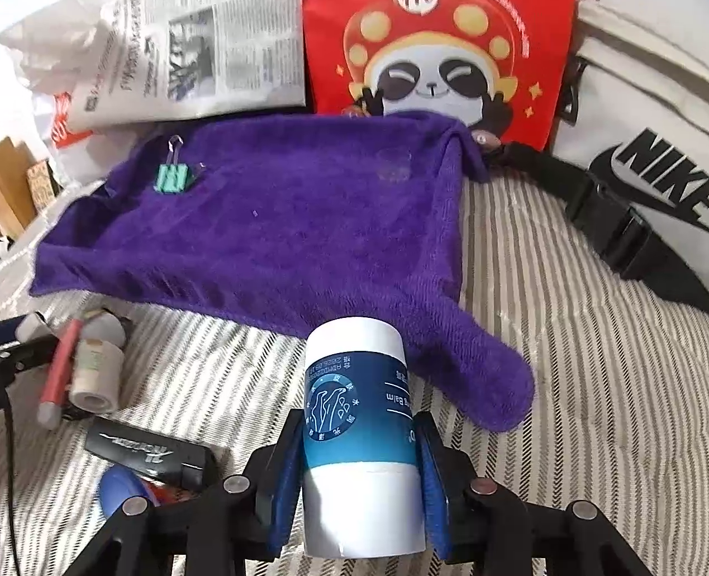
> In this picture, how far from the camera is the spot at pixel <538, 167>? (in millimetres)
255 mm
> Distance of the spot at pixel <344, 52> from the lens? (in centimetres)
25.5 cm
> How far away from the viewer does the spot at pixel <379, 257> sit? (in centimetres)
19.8 cm
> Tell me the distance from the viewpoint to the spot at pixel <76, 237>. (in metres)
0.233 m
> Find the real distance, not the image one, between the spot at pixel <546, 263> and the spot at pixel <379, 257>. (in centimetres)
11.0 cm
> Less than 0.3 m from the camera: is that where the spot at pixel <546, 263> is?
yep
